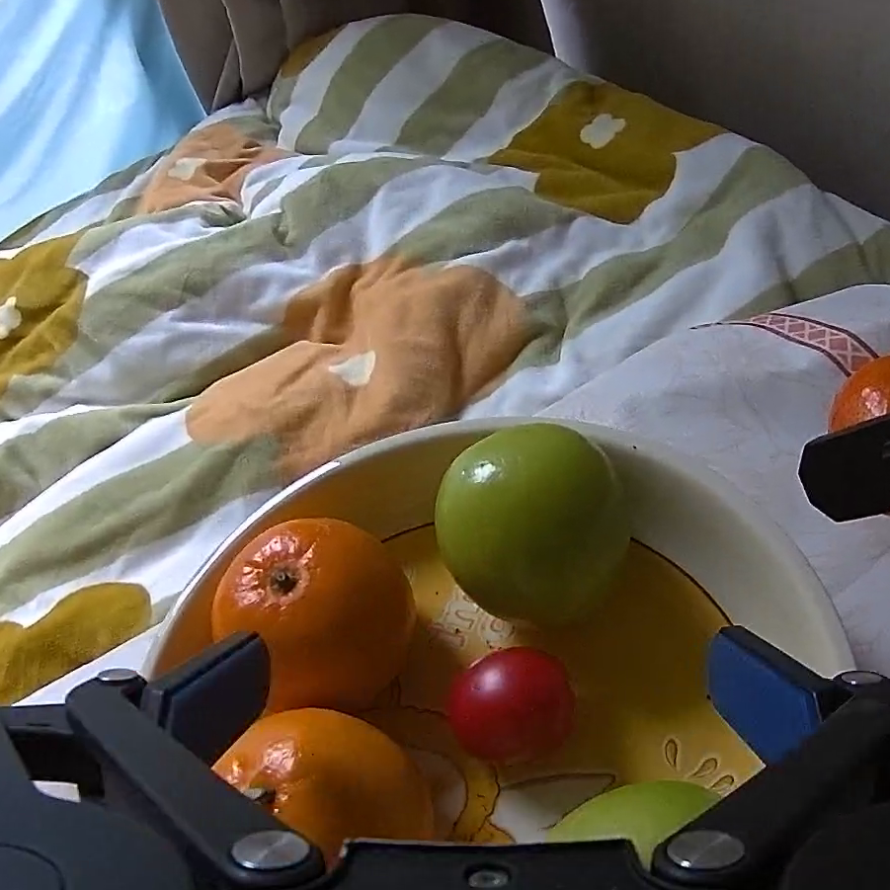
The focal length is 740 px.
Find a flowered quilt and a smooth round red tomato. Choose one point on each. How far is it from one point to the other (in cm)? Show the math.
Flowered quilt: pixel (442, 220), depth: about 64.0 cm
Smooth round red tomato: pixel (508, 706), depth: about 18.0 cm
Difference across the image: about 29.0 cm
Depth difference = 64.0 - 18.0 = 46.0 cm
Distance = sqrt(difference across the image^2 + depth difference^2) = sqrt(29.0^2 + 46.0^2) = 54.4 cm
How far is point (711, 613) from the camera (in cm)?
20.5
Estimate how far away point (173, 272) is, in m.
0.648
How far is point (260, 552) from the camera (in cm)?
20.0
